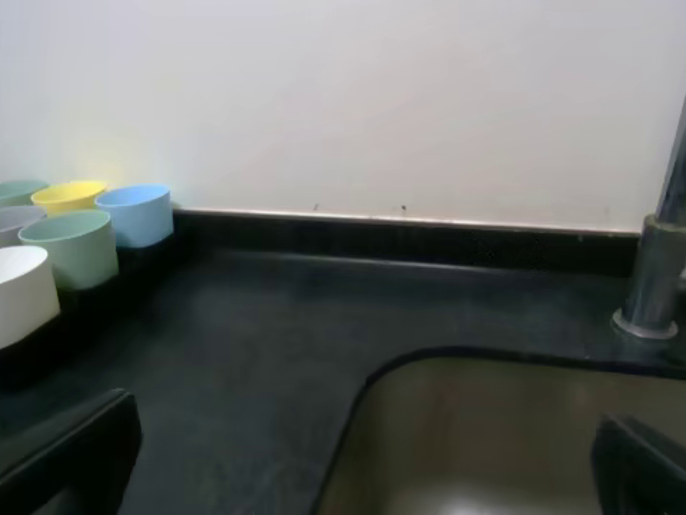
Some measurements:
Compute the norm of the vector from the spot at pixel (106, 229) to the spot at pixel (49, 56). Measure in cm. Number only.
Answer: 24.6
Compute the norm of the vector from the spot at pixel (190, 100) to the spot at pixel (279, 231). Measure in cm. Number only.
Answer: 16.9
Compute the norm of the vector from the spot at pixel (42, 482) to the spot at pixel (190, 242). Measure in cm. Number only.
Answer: 50.9
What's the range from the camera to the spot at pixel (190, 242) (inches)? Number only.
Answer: 22.0
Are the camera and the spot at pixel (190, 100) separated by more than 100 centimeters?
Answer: no
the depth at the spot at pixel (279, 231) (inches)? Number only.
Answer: 21.0
